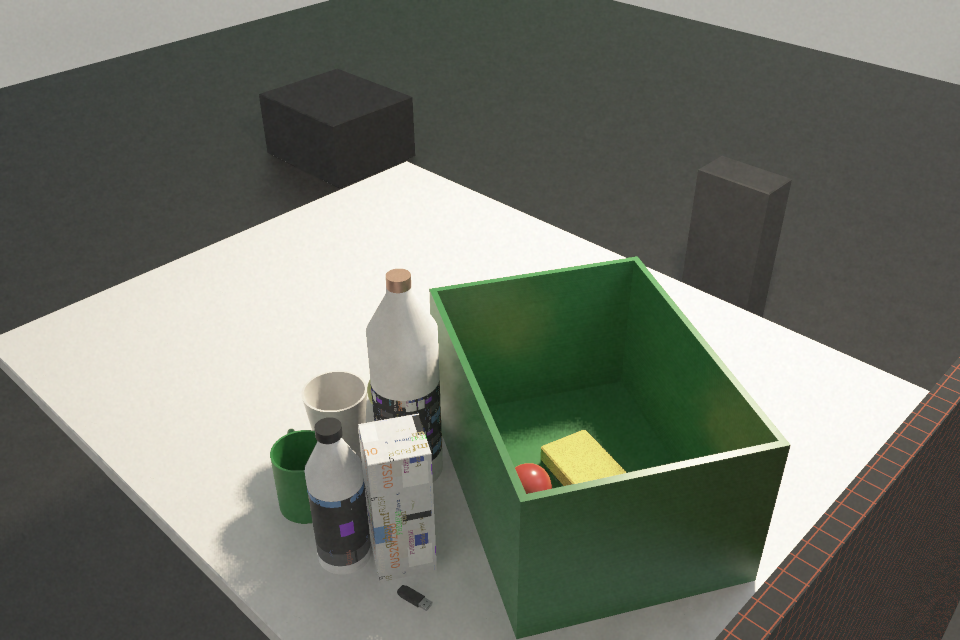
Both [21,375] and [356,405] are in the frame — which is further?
[21,375]

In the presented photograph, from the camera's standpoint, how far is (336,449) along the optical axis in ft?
3.316

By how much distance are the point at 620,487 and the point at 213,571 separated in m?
0.518

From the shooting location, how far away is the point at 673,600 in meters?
1.066

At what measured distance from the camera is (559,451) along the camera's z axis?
1.225 meters

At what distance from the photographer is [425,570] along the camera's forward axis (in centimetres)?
109.8

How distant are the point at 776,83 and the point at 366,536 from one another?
4452 mm

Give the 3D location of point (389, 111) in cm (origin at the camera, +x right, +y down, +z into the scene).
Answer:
(-39.2, -90.2, 393.9)

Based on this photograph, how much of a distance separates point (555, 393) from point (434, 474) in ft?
0.821

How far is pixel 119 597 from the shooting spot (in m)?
2.170

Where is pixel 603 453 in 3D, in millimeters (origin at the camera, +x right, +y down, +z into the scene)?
(166, 179, 1222)

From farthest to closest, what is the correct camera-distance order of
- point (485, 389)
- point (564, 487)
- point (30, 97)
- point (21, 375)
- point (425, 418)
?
point (30, 97) > point (21, 375) > point (485, 389) > point (425, 418) > point (564, 487)

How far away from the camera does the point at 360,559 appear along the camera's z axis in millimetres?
1098

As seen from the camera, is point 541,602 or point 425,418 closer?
point 541,602

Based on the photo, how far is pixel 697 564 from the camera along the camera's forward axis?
1039 millimetres

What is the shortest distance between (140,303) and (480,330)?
2.200ft

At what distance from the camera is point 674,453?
124.1 cm
